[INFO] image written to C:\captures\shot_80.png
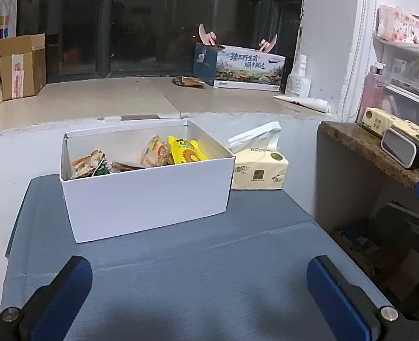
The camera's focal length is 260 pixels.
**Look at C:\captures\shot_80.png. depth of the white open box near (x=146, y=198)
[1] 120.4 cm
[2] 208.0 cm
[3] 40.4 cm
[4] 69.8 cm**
[3] 40.4 cm

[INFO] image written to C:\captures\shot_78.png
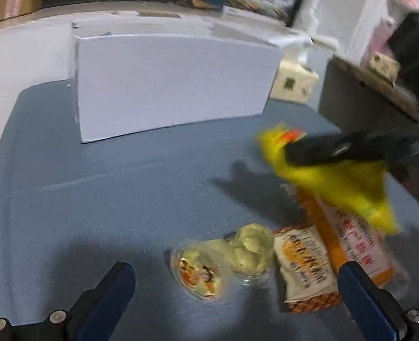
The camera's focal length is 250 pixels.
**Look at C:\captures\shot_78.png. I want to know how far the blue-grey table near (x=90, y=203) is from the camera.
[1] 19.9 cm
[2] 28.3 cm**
[1] 19.9 cm

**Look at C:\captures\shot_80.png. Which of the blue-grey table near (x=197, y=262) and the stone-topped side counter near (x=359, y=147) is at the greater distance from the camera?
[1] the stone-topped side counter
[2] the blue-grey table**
[1] the stone-topped side counter

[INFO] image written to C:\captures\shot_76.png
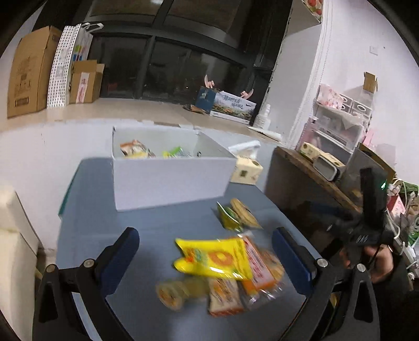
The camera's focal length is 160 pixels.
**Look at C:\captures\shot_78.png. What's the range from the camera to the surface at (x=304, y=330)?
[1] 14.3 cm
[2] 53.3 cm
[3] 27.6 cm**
[1] 14.3 cm

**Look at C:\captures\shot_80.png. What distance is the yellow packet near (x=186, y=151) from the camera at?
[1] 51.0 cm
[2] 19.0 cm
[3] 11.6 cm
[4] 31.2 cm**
[1] 51.0 cm

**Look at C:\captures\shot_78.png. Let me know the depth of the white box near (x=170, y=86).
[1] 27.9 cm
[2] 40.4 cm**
[1] 27.9 cm

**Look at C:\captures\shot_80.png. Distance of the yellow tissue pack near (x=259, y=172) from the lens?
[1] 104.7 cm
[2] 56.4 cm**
[2] 56.4 cm

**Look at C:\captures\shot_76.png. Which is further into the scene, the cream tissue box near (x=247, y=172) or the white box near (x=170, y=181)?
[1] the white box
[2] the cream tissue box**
[2] the cream tissue box

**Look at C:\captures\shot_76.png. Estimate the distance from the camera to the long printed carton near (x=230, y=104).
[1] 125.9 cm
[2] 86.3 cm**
[2] 86.3 cm

